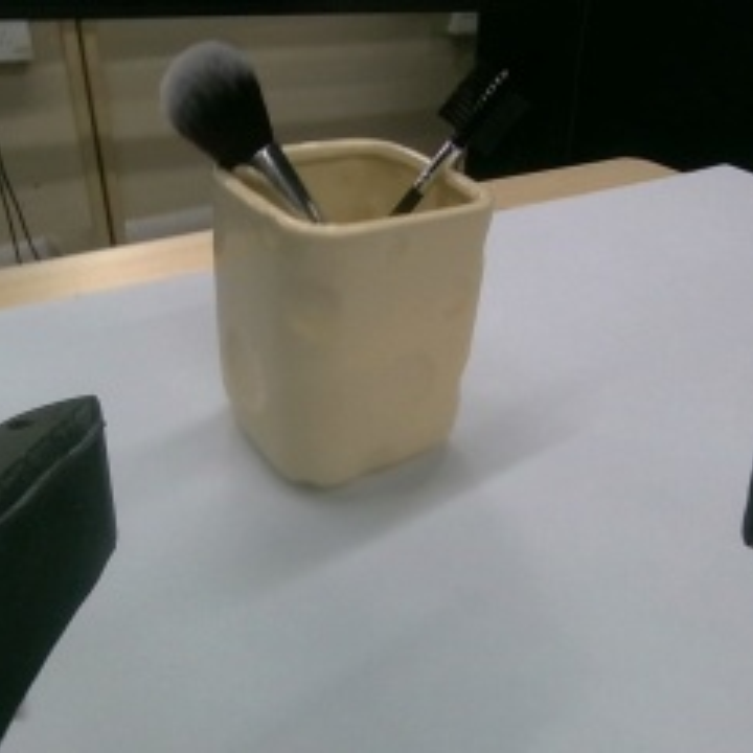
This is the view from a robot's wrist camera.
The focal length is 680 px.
- Give me a length estimate for the cream cup. (Unit: cm) Return JSON.
- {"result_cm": 13.4}
- Tell me how wide the cream cup is. (Unit: cm) Return JSON.
- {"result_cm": 9.5}
- Please estimate how far the fluffy makeup brush at (x=230, y=120) lies from the cream cup at (x=352, y=321). (Unit: cm) Return JSON.
- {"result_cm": 7.8}
